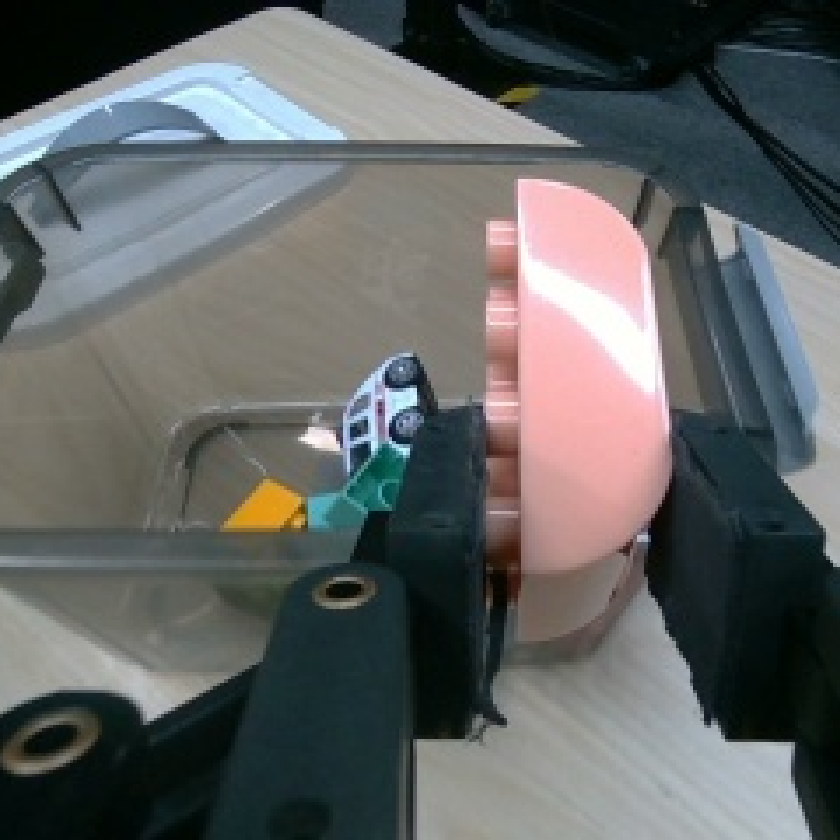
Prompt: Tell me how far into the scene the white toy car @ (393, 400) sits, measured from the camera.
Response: 0.307 m

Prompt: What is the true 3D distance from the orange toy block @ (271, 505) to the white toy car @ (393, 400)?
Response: 0.062 m

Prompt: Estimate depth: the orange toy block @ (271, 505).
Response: 0.287 m

